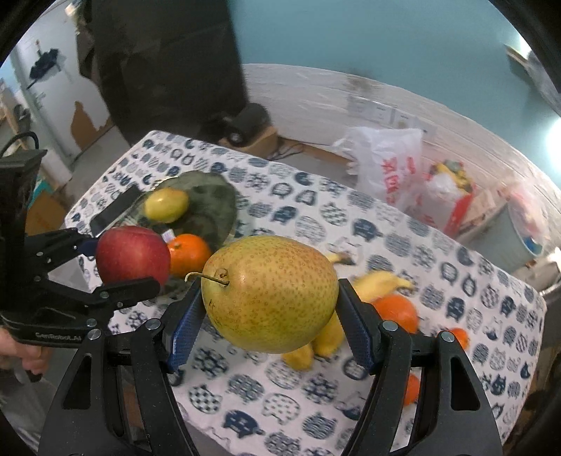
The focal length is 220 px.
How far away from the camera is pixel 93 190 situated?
1.503 ft

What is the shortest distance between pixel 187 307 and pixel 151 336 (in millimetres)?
21

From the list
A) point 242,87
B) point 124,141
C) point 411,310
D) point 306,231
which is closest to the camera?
point 411,310

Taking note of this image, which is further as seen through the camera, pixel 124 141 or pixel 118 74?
pixel 124 141

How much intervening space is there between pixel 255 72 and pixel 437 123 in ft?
2.502

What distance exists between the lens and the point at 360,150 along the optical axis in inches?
24.97

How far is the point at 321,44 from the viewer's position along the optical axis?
1.766ft

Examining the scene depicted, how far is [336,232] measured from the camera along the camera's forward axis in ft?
0.983

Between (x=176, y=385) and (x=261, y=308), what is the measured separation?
0.227 meters

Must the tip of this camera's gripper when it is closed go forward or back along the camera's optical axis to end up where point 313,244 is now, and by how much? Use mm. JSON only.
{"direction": "forward", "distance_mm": 159}

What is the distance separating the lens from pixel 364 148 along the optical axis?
2.029 ft

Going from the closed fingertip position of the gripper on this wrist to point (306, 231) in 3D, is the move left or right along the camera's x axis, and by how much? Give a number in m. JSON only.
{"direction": "right", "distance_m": 0.048}

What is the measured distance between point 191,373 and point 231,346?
6.3cm

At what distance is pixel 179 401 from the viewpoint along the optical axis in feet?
0.590

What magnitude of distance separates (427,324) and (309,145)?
35.11 inches

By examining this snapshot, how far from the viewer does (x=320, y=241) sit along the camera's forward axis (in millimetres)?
292

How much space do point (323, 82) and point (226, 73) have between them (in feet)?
1.349

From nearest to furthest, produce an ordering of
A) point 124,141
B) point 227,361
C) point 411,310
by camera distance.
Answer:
1. point 411,310
2. point 227,361
3. point 124,141

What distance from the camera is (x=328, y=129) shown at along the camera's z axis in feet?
2.688

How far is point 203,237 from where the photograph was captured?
1.124 ft

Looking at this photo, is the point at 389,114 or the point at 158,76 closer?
the point at 158,76

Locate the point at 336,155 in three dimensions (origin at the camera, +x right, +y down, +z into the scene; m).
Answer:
(0.291, -0.321, 0.892)

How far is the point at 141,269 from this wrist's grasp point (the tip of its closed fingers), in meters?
0.099

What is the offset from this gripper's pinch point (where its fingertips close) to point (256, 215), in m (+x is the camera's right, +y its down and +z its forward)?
(-0.024, -0.055, 0.212)

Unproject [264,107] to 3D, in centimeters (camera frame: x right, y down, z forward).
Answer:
(-3.0, -56.7, 91.5)

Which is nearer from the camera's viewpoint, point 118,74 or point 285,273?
point 285,273

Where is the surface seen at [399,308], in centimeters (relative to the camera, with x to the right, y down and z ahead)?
(13.8, 8.7, 19.1)
